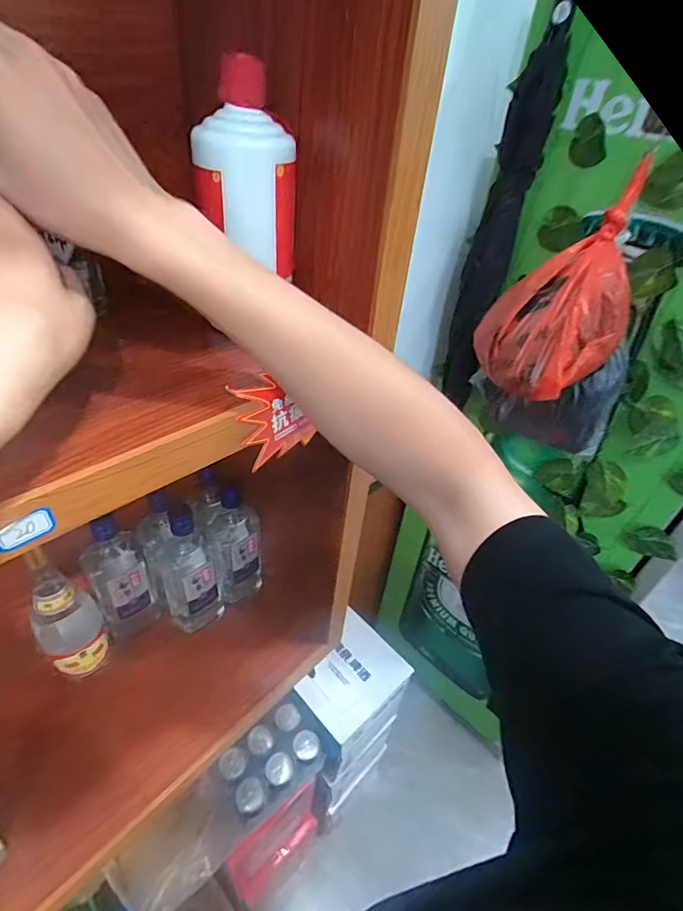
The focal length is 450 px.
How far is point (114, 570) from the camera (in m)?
0.598
